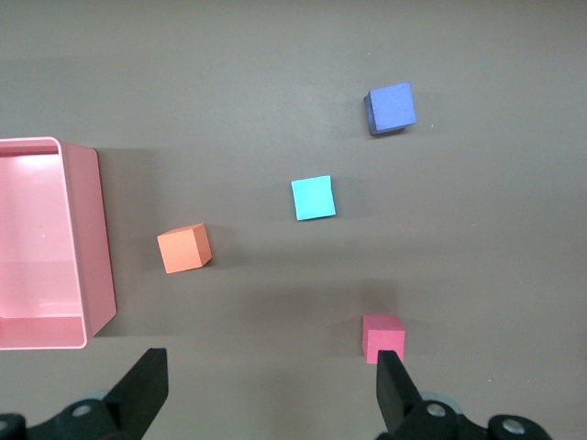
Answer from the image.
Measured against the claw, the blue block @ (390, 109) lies right.
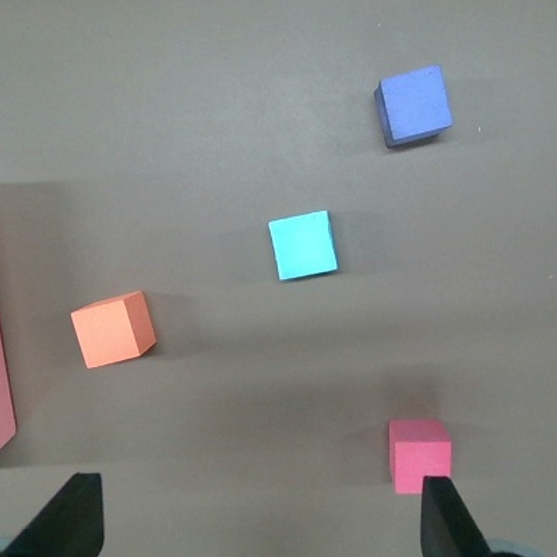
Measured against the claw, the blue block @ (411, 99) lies right.
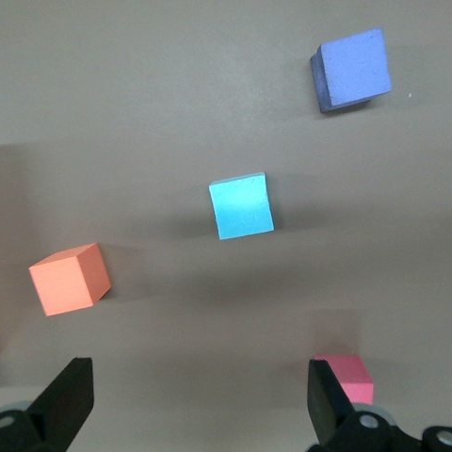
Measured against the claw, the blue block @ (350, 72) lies right.
